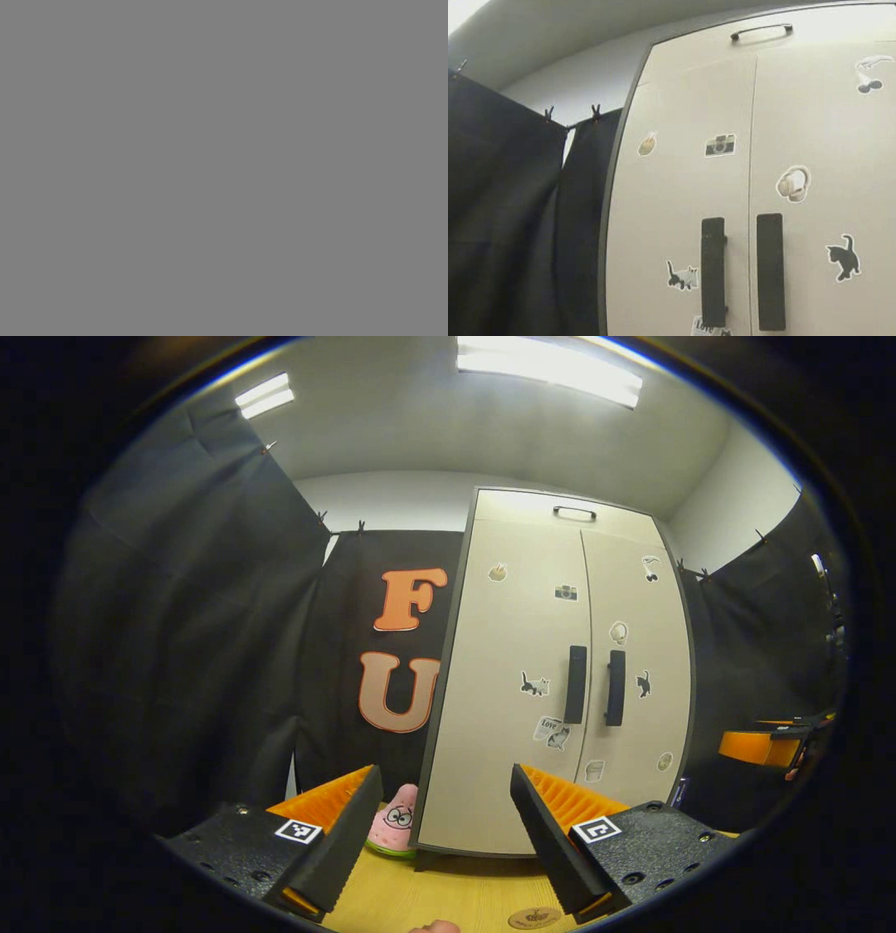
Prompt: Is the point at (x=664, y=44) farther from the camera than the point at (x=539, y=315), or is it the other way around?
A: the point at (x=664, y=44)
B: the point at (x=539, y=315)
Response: B

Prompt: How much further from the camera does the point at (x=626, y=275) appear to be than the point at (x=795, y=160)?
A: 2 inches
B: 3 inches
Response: B

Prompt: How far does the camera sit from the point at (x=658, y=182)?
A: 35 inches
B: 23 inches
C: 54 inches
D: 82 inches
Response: B

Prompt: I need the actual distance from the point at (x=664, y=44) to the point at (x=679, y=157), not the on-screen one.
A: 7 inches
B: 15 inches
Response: B

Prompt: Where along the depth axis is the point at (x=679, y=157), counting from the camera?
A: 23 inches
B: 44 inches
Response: A

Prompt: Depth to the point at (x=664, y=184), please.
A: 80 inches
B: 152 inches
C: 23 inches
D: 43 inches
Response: C

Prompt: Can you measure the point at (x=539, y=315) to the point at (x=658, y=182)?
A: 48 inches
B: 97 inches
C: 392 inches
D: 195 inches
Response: A

